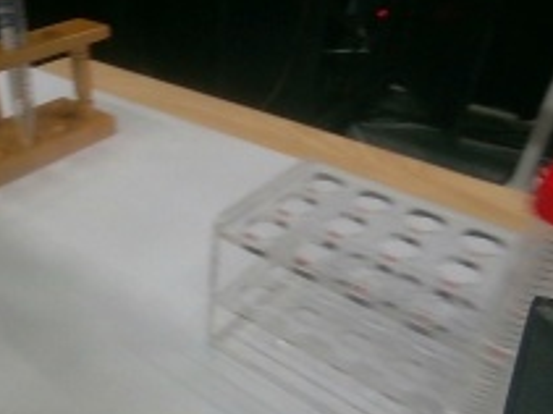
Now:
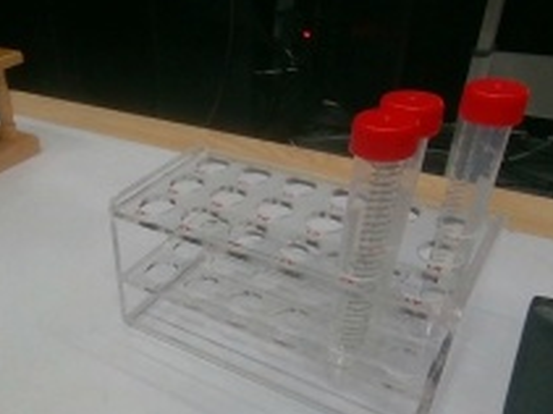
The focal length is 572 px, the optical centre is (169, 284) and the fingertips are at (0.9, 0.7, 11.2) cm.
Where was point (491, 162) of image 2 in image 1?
out of view
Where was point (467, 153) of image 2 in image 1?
out of view
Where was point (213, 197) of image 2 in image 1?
[329, 225]
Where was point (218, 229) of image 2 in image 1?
[337, 266]
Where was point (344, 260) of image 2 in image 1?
[483, 321]
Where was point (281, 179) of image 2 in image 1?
[404, 209]
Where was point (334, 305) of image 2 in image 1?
[457, 361]
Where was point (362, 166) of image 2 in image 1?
[539, 227]
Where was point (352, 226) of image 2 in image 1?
[504, 287]
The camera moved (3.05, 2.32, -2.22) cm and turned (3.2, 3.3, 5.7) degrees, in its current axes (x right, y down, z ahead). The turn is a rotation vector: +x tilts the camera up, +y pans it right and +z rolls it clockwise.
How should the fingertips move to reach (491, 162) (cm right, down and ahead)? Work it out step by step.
Match in image 1: out of view, so can't triangulate
Depth by eye ≈ 21.1 cm
Right of the camera ≈ 12.0 cm
Down from the camera ≈ -4.6 cm
Offset = (right, down, depth) - fingertips = (12.0, -4.6, 21.1) - (0.9, 0.7, 11.2) = (11.1, -5.3, 9.9) cm
Would closing now pinch that exact spot? no
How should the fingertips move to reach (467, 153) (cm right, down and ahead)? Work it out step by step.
Match in image 1: out of view, so can't triangulate
Depth by eye ≈ 21.1 cm
Right of the camera = (x - centre x) × depth / focal length = (467 - 169) × 21.1 / 572 = 11.0 cm
Down from the camera = (y - centre y) × depth / focal length = (153 - 284) × 21.1 / 572 = -4.8 cm
Offset = (right, down, depth) - fingertips = (11.0, -4.8, 21.1) - (0.9, 0.7, 11.2) = (10.1, -5.5, 9.9) cm
Would closing now pinch that exact spot? no
